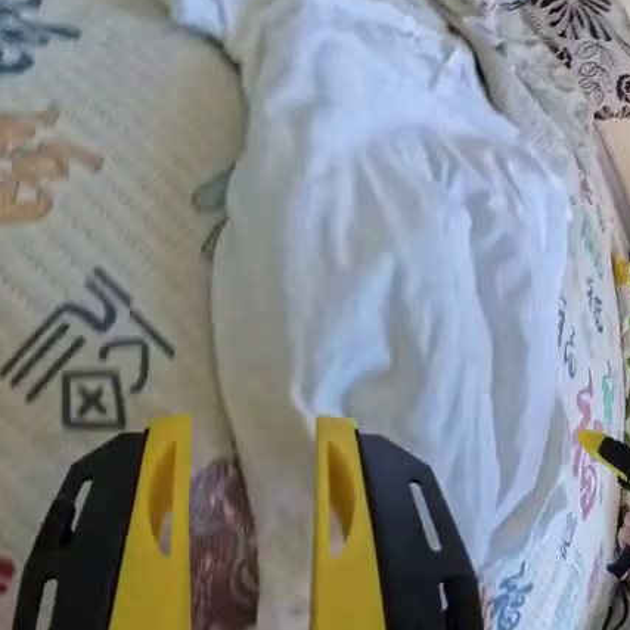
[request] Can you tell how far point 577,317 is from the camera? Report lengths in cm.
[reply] Approximately 69.6 centimetres.
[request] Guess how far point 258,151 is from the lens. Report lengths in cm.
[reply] Approximately 25.6 centimetres.
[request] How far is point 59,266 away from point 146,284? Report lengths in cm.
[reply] Approximately 4.4 centimetres.
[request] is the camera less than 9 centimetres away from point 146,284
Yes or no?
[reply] No.
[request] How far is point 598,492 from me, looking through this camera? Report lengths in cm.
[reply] Approximately 67.0 centimetres.
